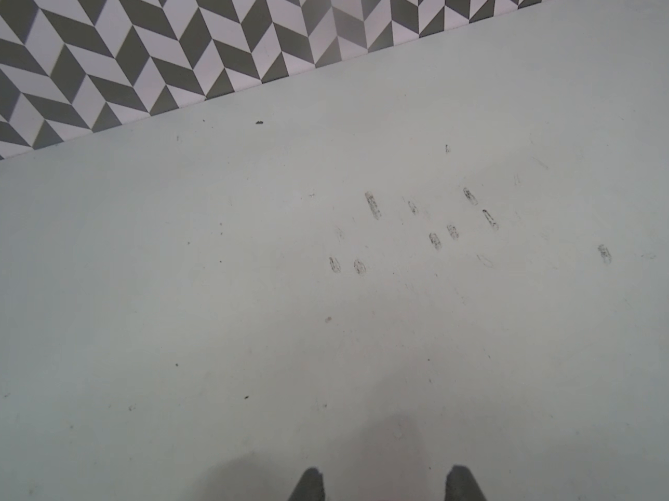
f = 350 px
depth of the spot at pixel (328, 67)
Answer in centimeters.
Around 35 centimeters
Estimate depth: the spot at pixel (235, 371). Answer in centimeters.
Around 16 centimeters
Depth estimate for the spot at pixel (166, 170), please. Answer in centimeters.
Around 29 centimeters
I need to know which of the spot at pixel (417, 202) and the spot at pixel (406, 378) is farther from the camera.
The spot at pixel (417, 202)
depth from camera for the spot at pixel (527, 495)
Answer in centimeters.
Around 11 centimeters
